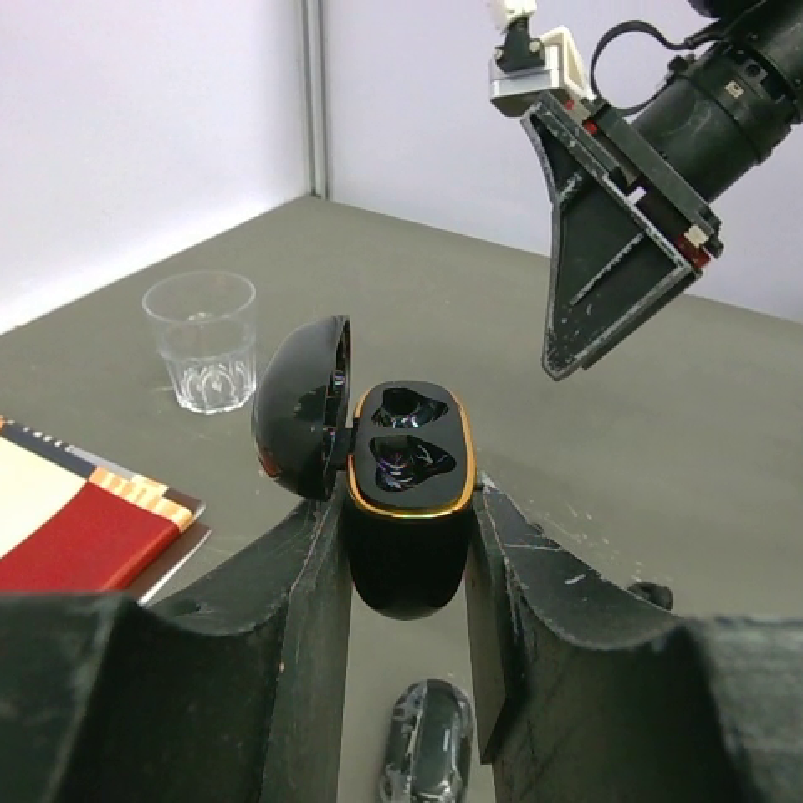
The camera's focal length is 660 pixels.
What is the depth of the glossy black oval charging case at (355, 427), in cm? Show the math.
True size ≈ 5.3 cm
Opposite edges: (287, 338), (462, 568)
Size in pixels = √((462 − 287)² + (568 − 338)²) = 289 px
Depth = focal length × true size ÷ size in pixels = 660 × 5.3 ÷ 289 = 12.1 cm
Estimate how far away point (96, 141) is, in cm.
66.3
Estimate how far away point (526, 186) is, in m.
0.823
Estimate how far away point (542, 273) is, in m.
0.750
